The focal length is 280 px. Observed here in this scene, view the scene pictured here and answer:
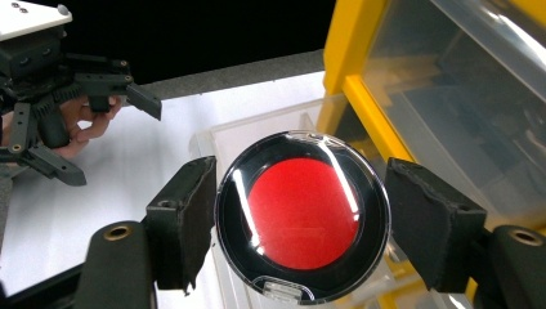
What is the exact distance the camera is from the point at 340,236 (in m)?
0.08

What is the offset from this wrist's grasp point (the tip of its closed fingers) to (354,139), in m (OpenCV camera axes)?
(0.064, -0.019, 0.135)

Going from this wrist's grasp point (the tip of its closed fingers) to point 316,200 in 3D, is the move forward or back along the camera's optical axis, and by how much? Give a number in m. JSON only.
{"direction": "back", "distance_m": 0.030}

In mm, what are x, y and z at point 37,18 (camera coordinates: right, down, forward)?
(-184, -107, 219)

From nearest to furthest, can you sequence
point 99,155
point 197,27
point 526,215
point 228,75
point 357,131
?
point 526,215 → point 357,131 → point 99,155 → point 197,27 → point 228,75

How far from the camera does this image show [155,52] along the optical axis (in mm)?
1094

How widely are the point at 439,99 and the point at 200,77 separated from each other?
120.8cm

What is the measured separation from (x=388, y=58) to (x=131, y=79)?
24.6 cm

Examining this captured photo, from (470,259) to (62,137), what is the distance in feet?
1.19

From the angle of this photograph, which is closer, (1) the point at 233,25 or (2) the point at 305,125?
(2) the point at 305,125

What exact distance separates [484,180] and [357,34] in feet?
0.31

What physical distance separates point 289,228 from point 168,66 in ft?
4.03

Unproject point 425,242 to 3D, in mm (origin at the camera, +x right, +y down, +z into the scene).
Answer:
(41, 24, 75)

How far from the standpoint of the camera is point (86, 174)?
1.212 ft

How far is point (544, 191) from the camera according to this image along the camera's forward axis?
0.09 m

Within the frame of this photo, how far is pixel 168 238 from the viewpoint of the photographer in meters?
0.07

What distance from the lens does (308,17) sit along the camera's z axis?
1.15 m

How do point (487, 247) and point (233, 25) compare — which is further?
point (233, 25)

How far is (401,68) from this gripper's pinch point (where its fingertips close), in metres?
0.08

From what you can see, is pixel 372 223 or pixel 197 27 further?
pixel 197 27

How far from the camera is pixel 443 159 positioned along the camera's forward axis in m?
0.13

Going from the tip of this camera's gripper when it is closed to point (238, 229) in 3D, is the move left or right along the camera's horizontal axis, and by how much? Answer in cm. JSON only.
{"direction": "left", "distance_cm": 1.9}

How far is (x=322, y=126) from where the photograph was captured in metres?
0.21

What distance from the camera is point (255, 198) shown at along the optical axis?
0.08m

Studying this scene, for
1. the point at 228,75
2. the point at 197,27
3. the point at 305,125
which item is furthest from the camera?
the point at 228,75

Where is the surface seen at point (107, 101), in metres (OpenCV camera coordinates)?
(-0.171, -0.055, 0.288)

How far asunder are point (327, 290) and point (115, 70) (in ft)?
0.99
